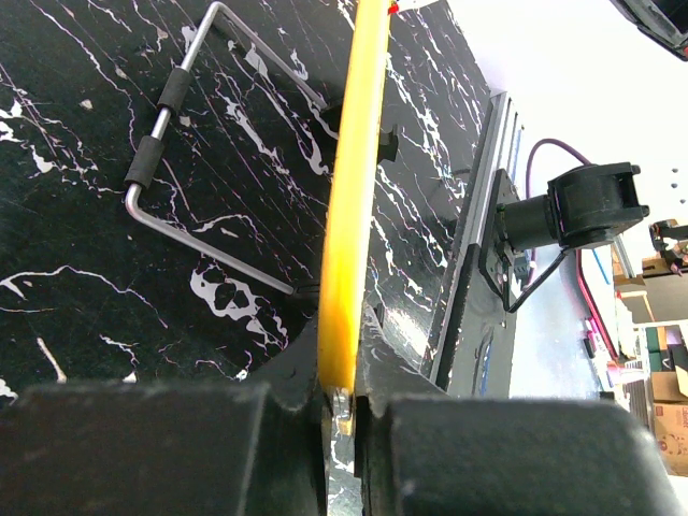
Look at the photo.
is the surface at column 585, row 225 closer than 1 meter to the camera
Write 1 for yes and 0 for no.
1
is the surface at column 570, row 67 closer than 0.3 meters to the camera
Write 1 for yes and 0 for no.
0
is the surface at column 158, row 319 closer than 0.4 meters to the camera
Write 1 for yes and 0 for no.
1
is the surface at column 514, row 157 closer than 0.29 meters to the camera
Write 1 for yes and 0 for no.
0
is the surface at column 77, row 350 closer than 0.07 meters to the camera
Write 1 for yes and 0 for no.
0
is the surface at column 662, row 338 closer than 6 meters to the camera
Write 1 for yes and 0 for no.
1
